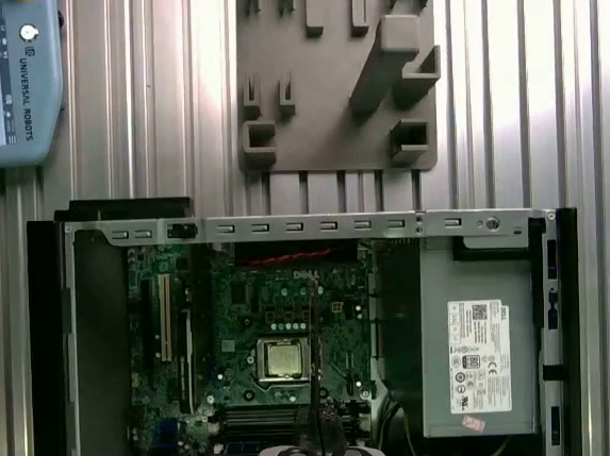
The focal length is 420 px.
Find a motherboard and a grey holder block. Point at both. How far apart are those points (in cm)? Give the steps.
Motherboard: pixel (226, 328), depth ~ 42.8 cm
Grey holder block: pixel (411, 89), depth ~ 42.1 cm
Offset across the image ~ 30.5 cm
Depth offset = 42.8 - 42.1 = 0.7 cm
Total distance = sqrt(offset across the image**2 + depth offset**2) = sqrt(30.5**2 + 0.7**2) = 30.5 cm
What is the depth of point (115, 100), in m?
0.44
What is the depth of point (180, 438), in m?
0.42
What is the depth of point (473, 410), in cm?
28.8
